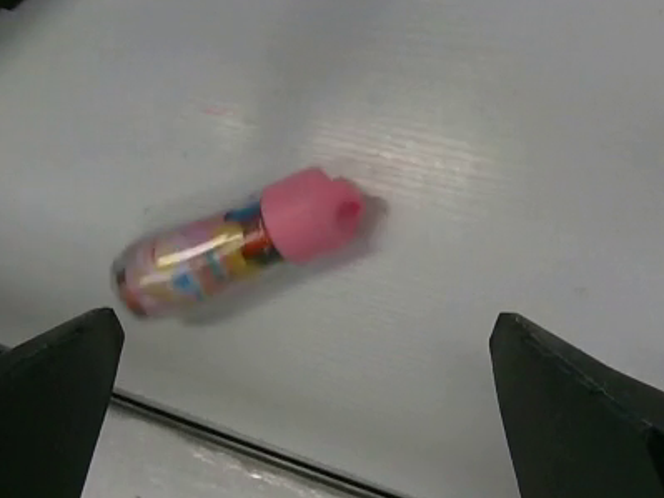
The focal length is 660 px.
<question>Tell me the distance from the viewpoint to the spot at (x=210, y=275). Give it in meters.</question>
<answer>0.324 m</answer>
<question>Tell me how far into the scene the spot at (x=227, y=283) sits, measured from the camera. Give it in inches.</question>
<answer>13.0 in</answer>
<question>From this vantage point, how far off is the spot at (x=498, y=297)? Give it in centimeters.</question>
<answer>30.5 cm</answer>
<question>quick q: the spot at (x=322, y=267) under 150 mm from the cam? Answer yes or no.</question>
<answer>no</answer>
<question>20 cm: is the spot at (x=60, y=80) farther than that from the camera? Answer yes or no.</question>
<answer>yes</answer>
